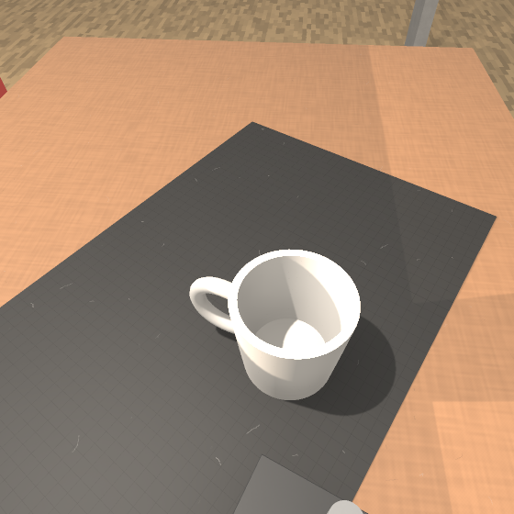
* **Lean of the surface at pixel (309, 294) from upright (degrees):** 5°
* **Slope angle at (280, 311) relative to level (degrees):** 85°
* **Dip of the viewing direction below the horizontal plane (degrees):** 49°
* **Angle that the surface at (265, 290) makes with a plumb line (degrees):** 5°
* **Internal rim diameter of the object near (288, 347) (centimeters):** 6.1 cm
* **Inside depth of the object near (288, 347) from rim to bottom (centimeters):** 6.1 cm
